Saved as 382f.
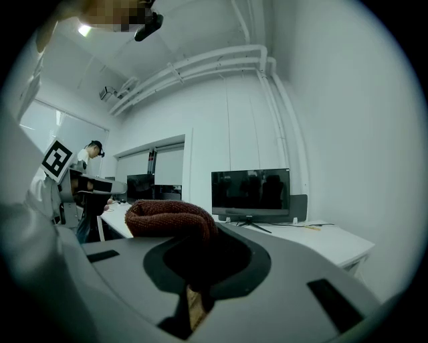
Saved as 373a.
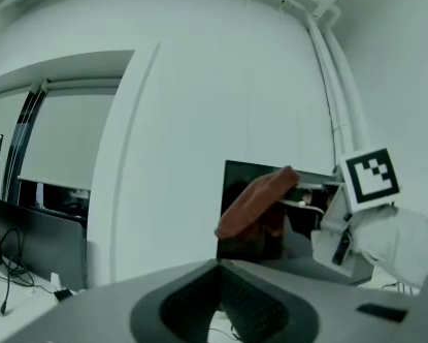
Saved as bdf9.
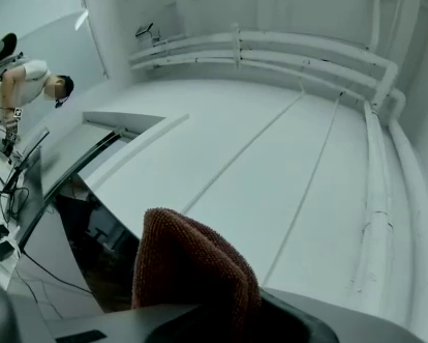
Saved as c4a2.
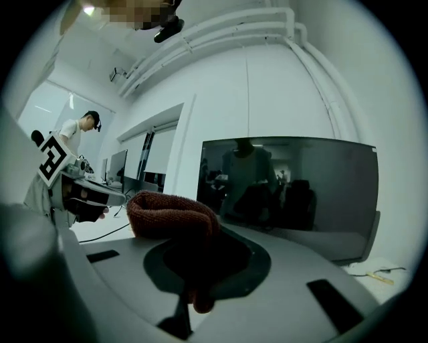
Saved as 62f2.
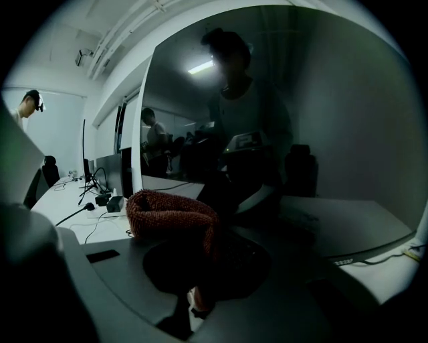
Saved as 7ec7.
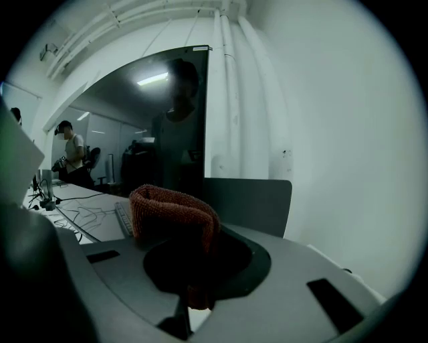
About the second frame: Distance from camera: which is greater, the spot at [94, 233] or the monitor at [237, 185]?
spot at [94, 233]
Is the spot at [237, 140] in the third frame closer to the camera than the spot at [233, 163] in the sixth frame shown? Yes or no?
No
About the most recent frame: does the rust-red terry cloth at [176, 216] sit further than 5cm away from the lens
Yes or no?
Yes
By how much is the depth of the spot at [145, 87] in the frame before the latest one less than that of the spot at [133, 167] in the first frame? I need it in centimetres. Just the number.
162.0
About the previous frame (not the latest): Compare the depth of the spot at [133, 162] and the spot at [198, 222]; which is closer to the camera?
spot at [198, 222]
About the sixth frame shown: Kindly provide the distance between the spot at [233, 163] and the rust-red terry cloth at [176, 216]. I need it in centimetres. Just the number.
28.1
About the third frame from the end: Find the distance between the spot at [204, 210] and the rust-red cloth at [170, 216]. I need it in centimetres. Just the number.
2.9
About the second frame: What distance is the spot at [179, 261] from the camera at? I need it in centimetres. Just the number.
50.1
